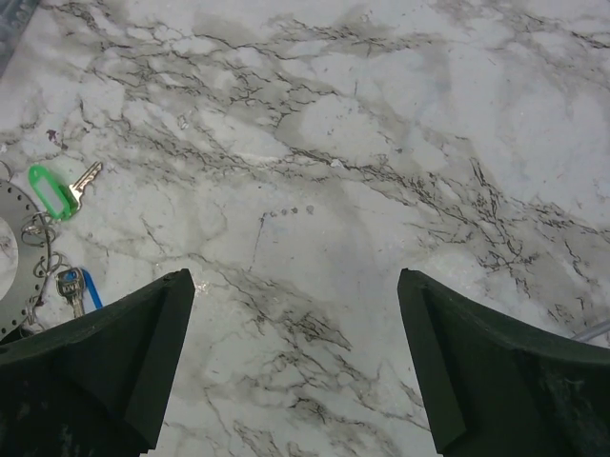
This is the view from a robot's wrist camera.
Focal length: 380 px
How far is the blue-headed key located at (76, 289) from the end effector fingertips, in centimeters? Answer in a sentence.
The straight-line distance between the gripper tips and the blue-headed key located at (76, 289) is 22.9cm.

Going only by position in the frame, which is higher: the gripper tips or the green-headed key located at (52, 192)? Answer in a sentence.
In the frame, the green-headed key located at (52, 192) appears higher than the gripper tips.

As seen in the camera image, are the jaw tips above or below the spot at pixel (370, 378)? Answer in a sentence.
The jaw tips appear above the spot at pixel (370, 378) in the camera image.

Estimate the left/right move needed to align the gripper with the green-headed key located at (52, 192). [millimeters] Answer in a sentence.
Centering the tool tip on the green-headed key located at (52, 192) calls for a sideways translation of 199mm left.

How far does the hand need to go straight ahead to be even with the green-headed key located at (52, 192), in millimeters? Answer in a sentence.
The approach depth from the fingertips to the green-headed key located at (52, 192) is about 136mm.

